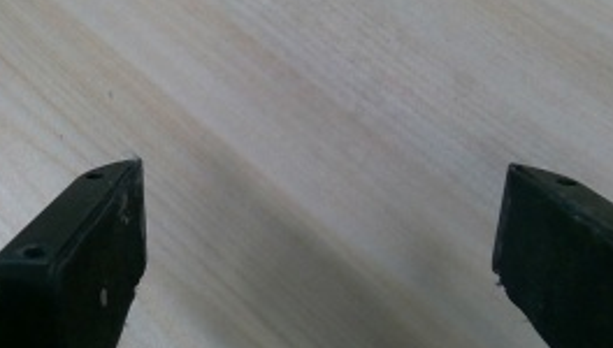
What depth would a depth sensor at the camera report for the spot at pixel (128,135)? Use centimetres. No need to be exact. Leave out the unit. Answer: 14
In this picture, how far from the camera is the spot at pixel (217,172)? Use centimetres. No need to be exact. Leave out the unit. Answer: 13
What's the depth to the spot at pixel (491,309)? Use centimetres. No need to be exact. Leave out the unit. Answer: 13
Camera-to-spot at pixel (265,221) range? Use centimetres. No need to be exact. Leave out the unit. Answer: 13
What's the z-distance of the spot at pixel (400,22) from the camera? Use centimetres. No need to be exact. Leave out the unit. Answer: 14
